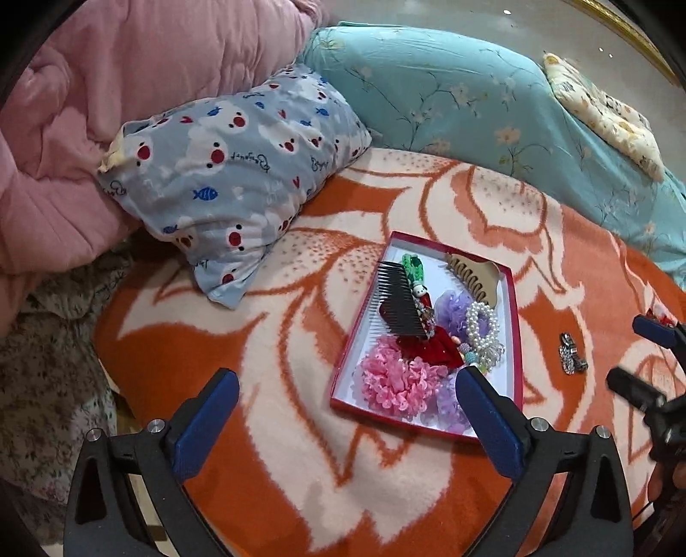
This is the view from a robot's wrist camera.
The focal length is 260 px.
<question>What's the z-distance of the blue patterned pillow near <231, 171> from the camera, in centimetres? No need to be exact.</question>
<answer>Roughly 33 cm.</answer>
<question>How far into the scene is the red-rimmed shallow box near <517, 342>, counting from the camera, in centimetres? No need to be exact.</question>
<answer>Roughly 32 cm.</answer>
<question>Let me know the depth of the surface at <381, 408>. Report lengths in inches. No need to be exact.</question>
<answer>Roughly 11 in.</answer>
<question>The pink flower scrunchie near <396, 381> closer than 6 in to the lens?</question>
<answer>No.</answer>
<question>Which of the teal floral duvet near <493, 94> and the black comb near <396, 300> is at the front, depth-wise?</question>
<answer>The black comb.</answer>
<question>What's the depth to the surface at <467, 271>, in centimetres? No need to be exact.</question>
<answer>Roughly 40 cm.</answer>
